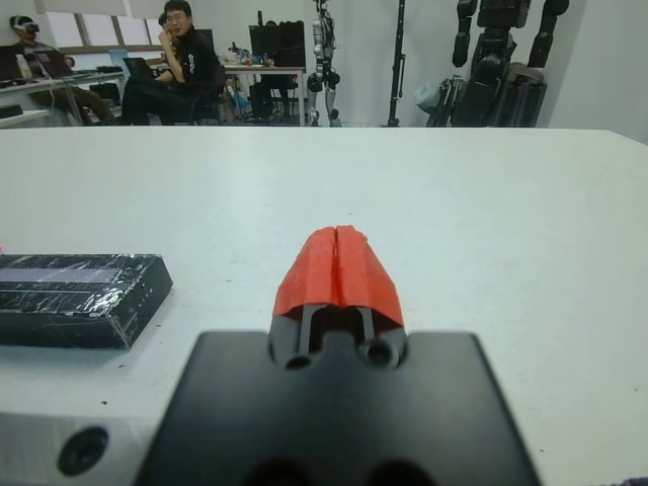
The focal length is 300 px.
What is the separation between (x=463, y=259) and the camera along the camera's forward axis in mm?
230

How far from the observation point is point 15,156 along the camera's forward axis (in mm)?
476

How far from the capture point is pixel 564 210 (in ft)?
1.007

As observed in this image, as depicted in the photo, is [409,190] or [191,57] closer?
[409,190]

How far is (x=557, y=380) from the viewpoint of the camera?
0.471 ft

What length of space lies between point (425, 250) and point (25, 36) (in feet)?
10.148

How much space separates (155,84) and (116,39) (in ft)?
5.033

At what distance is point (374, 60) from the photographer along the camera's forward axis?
2247 mm

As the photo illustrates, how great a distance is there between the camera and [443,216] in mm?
294

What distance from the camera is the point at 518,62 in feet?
5.682

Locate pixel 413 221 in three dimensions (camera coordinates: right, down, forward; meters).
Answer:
(0.075, -0.039, 0.285)

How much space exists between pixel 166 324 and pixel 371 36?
263.1 cm

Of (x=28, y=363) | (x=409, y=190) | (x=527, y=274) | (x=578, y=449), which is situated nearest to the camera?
(x=578, y=449)

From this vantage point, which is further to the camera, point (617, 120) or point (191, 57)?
point (191, 57)

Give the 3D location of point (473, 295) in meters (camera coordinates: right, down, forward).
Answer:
(0.090, 0.021, 0.196)

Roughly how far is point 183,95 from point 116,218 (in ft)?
7.642

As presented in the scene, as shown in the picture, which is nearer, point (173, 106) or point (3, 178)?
point (3, 178)

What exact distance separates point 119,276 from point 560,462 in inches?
9.11

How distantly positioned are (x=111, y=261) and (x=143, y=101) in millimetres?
2565

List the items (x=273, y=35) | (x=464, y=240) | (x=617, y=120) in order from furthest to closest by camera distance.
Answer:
(x=273, y=35), (x=617, y=120), (x=464, y=240)

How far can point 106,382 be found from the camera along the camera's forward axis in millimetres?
142

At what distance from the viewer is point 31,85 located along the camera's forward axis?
168.5cm

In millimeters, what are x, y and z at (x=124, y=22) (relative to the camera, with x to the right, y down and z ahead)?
(-2068, -2362, 2895)
